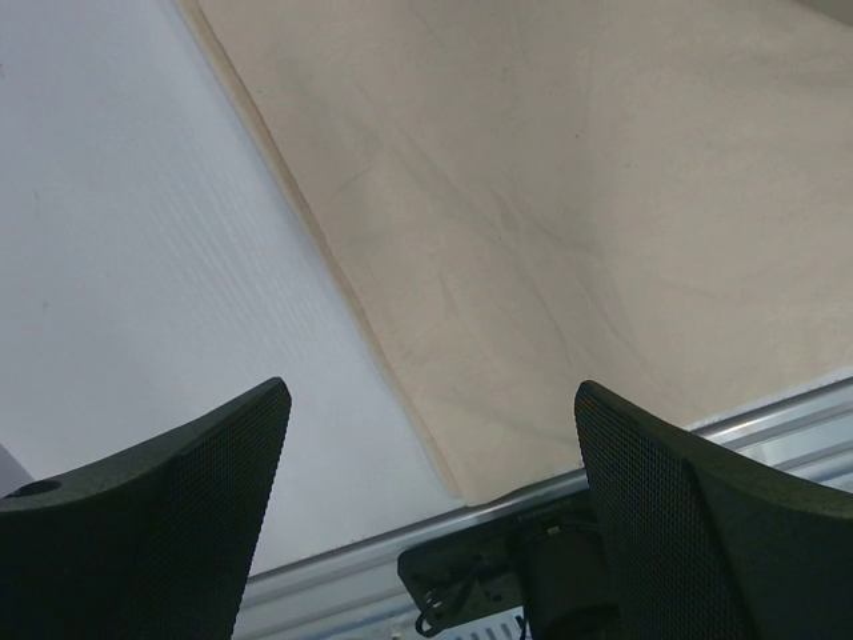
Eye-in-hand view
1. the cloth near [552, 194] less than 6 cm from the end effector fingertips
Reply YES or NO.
NO.
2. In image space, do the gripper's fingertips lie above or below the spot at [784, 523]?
Above.
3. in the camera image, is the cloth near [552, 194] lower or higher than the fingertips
Higher.
